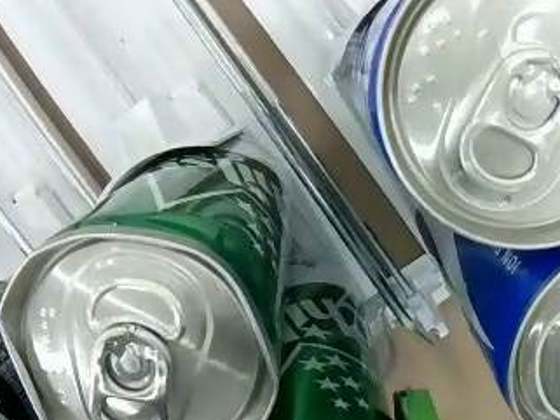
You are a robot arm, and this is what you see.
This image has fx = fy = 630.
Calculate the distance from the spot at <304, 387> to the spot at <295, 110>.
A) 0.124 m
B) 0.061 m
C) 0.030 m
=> A
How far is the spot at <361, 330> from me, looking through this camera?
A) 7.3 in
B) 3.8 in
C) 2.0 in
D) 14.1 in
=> A
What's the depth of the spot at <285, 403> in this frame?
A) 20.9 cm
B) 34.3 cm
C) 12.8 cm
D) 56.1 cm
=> C
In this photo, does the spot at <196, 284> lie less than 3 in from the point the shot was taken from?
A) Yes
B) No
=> B
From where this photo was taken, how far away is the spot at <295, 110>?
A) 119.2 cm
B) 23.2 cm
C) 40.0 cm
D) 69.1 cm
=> B
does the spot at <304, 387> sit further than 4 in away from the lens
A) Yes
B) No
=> A
